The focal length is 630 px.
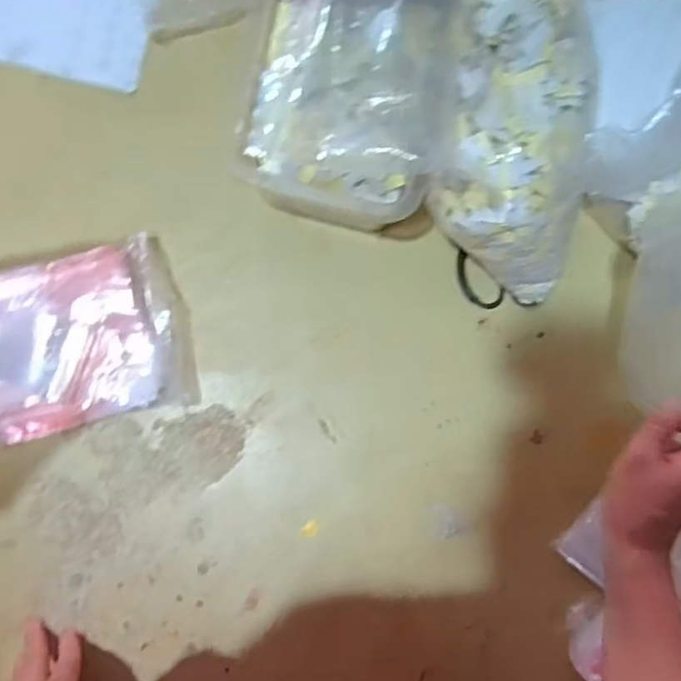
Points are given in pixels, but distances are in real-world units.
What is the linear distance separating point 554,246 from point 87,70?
1.612 feet

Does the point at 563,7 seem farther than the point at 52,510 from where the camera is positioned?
No

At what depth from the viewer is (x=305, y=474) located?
2.073ft

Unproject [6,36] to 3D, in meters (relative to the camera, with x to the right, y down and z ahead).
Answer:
(-0.324, -0.294, 0.664)

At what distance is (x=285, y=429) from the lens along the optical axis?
0.64 metres

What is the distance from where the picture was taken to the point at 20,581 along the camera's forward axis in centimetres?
60.7

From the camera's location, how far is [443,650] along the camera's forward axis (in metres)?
0.62

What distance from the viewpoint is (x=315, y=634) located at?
24.03 inches

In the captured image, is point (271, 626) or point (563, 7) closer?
point (563, 7)

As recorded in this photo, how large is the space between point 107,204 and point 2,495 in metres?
0.31

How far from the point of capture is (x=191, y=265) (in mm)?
646

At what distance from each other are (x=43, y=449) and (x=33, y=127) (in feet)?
1.06

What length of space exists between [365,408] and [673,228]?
0.35 metres

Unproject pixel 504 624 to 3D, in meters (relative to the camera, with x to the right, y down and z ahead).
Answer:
(0.170, 0.294, 0.618)

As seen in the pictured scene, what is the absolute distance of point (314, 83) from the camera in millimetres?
557

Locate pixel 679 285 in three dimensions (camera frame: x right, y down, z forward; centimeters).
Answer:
(33.0, -5.1, 59.7)

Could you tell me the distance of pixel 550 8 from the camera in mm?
511

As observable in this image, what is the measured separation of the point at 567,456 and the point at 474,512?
11.1 centimetres

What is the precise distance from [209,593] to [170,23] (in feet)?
1.85

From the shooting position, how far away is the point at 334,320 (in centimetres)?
65.1
